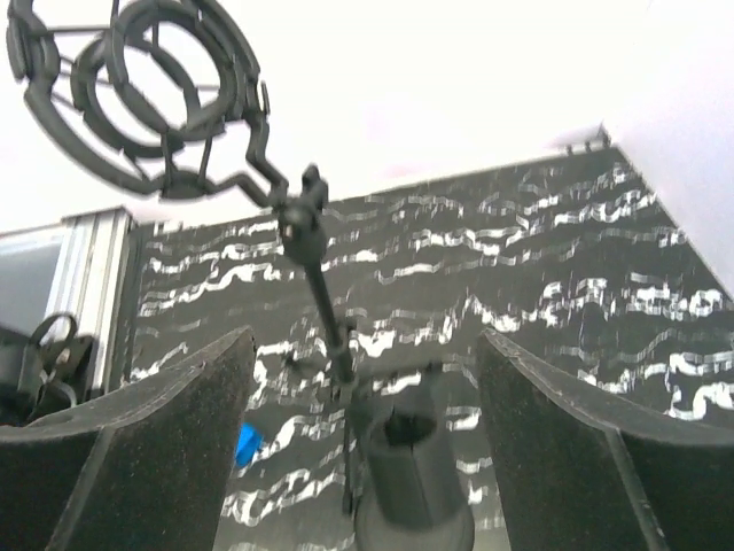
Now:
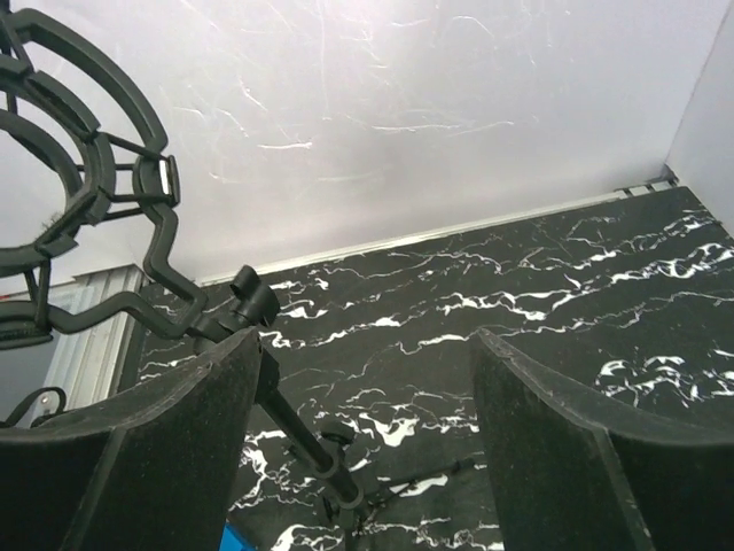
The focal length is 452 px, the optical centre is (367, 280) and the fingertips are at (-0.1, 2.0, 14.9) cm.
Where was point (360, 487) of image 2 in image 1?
[356, 373]
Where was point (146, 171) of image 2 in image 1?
[250, 90]
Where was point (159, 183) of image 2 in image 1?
[257, 99]
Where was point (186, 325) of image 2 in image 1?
[277, 200]
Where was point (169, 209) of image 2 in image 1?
[263, 118]
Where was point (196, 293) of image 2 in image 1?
[281, 178]
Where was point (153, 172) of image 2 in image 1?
[254, 92]
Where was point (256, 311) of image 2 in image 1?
[316, 199]
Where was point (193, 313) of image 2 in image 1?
[280, 193]
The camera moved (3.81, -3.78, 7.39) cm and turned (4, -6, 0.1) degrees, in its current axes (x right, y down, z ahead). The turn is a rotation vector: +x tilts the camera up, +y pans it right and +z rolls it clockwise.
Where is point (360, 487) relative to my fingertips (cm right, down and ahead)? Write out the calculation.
Same point in image 1: (356, 373)
Lens distortion: small
With the camera's turn undone = (356, 373) rotated by (-4, 6, -0.1) degrees = (404, 407)
Parallax in y = 407 - 487 = -80 px
Pixels from centre = 407 - 280 = 127 px
Depth = (focal length * move down - pixels from centre * move ahead) / parallax = (452 * (-3.78) - 127 * 7.39) / (-80) = (-1708.56 - 938.53) / (-80) = -2647.09 / (-80) = 33.1 cm
Right of the camera = (x - centre x) * depth / focal length = (360 - 367) * 33.1 / 452 = -0.5 cm
Down from the camera = (y - centre y) * depth / focal length = (487 - 280) * 33.1 / 452 = 15.2 cm
From the fingertips = (right, down, depth) - fingertips = (-0.5, 15.2, 33.1) - (-0.1, 2.0, 14.9) = (-0.4, 13.2, 18.2) cm
Between the fingers? no
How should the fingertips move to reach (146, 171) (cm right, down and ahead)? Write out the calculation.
Same point in image 1: (250, 90)
Lens distortion: small
With the camera's turn undone = (250, 90) rotated by (-4, 6, -0.1) degrees = (301, 130)
Parallax in x = 301 - 146 = 155 px
Pixels from centre = 301 - 367 = -66 px
Depth = (focal length * move right - pixels from centre * move ahead) / parallax = (452 * 3.81 - (-66) * 7.39) / 155 = (1722.12 - (-487.74)) / 155 = 2209.86 / 155 = 14.3 cm
Right of the camera = (x - centre x) * depth / focal length = (146 - 367) * 14.3 / 452 = -7.0 cm
Down from the camera = (y - centre y) * depth / focal length = (171 - 280) * 14.3 / 452 = -3.4 cm
From the fingertips = (right, down, depth) - fingertips = (-7.0, -3.4, 14.3) - (-0.1, 2.0, 14.9) = (-6.9, -5.4, -0.6) cm
Between the fingers? no
